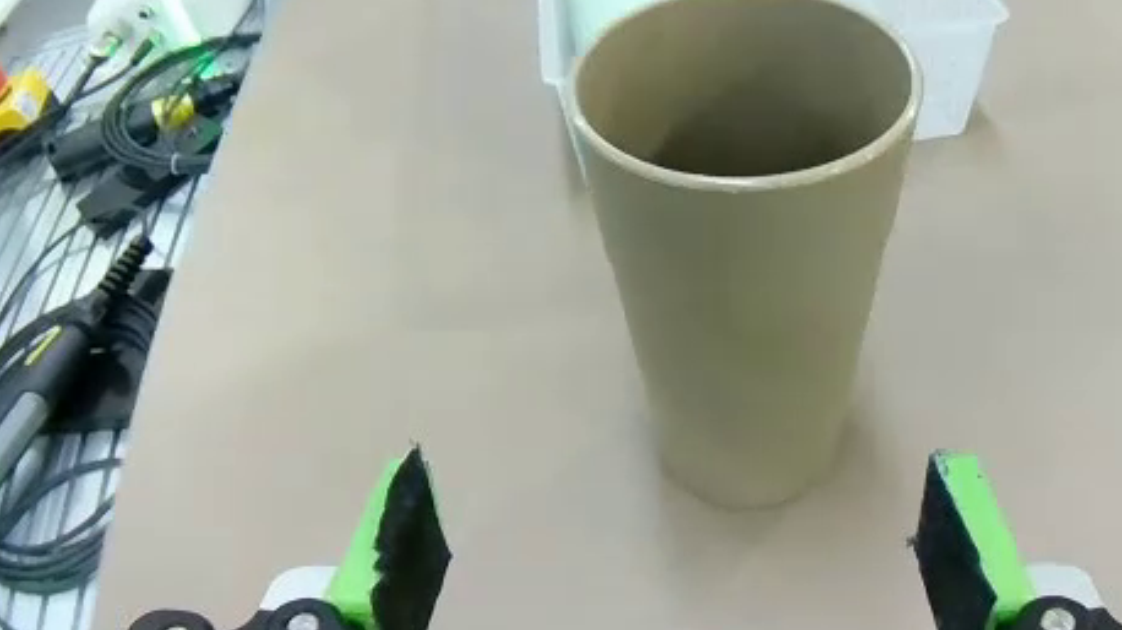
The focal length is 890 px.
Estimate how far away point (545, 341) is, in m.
0.357
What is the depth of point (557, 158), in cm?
44.4
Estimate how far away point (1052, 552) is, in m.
0.268
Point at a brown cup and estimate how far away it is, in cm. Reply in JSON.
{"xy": [738, 248], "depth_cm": 19.7}
